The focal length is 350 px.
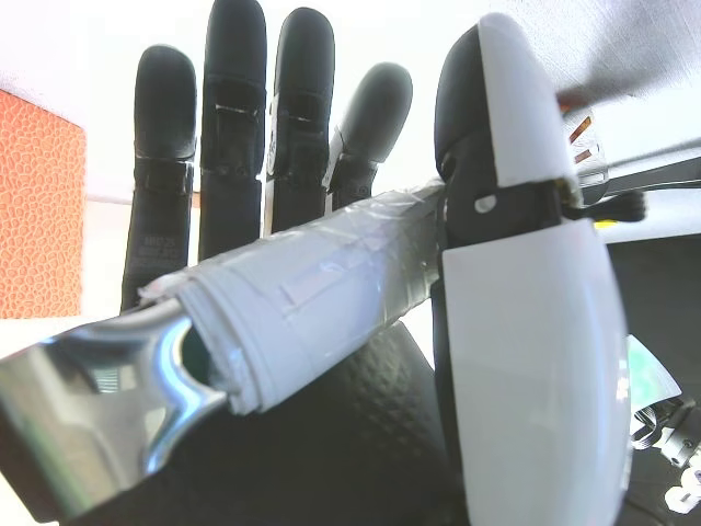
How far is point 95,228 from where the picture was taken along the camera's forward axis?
0.292m

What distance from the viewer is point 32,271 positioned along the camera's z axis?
0.149 m

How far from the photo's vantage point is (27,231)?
0.147m

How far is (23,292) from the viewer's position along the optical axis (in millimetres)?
146

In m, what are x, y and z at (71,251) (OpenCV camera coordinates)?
(-0.138, -0.015, 0.166)

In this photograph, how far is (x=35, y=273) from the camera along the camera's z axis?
15.0cm

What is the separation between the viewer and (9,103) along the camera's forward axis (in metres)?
0.137

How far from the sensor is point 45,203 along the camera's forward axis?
153 mm

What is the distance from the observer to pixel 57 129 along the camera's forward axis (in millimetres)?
157

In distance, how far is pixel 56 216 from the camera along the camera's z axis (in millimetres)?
159
